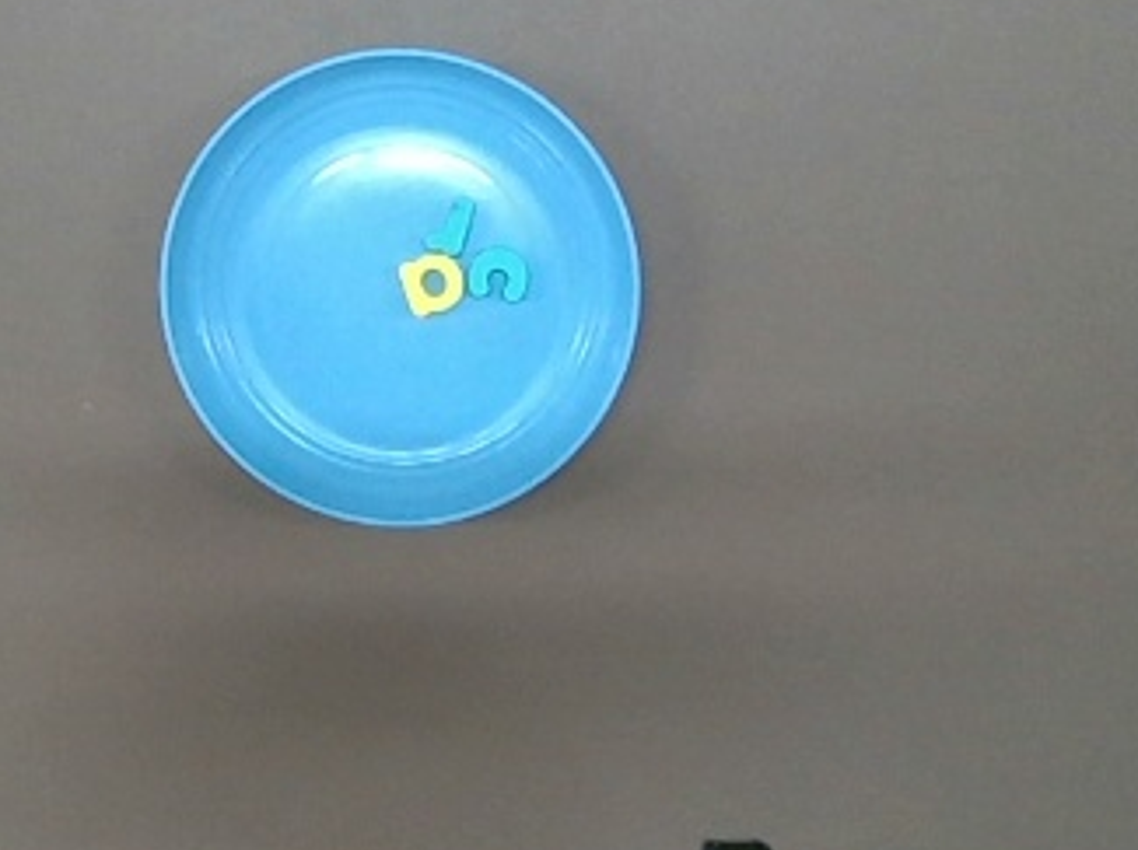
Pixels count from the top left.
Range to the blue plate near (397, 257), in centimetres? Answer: The blue plate near (397, 257) is at a depth of 57.2 cm.
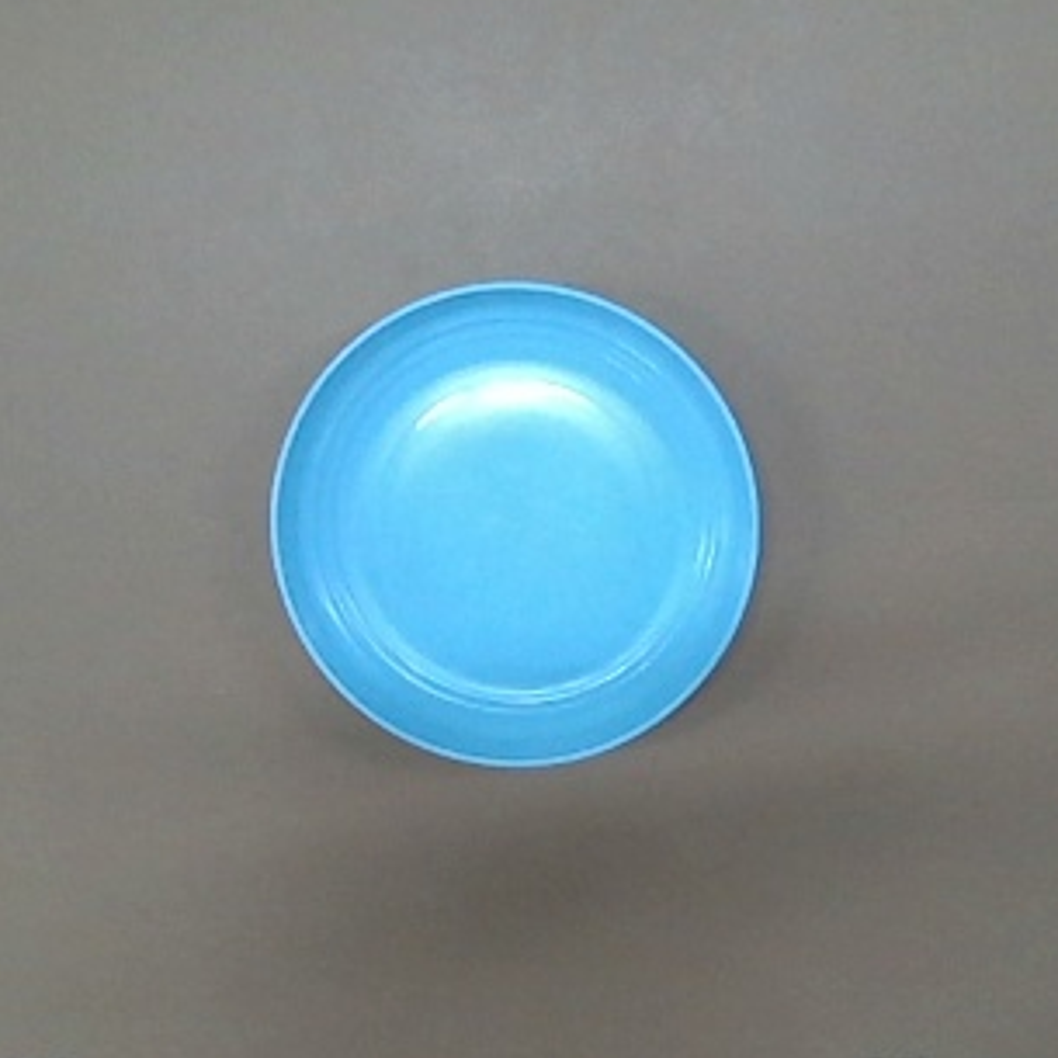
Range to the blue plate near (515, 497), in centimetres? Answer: The blue plate near (515, 497) is at a depth of 55.8 cm.
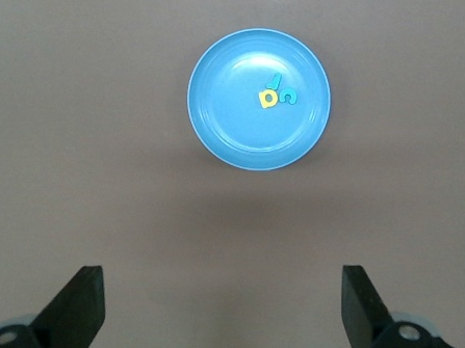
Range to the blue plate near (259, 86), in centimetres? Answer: The blue plate near (259, 86) is at a depth of 57.0 cm.
